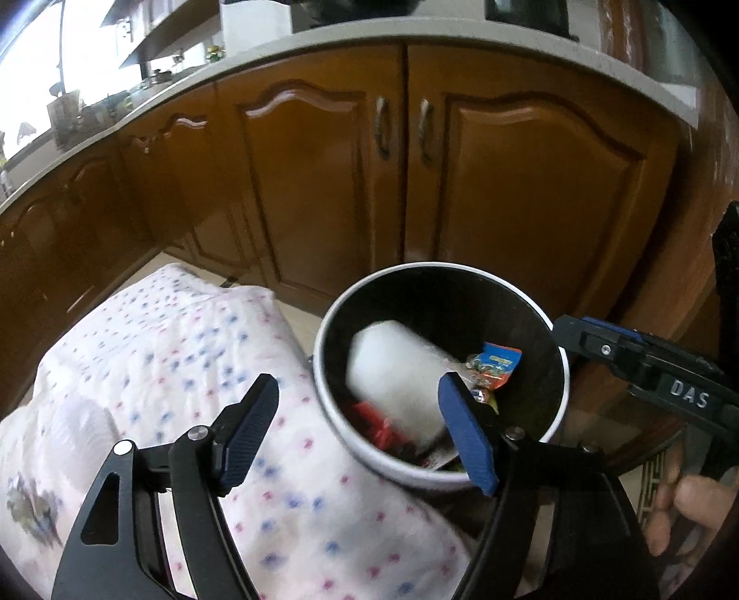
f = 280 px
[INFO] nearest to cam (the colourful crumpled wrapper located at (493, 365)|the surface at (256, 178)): colourful crumpled wrapper located at (493, 365)
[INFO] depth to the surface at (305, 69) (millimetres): 367
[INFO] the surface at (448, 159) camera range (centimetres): 39
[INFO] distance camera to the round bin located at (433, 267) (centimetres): 26
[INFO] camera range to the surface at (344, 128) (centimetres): 43
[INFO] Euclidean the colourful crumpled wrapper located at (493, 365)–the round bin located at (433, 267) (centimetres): 12
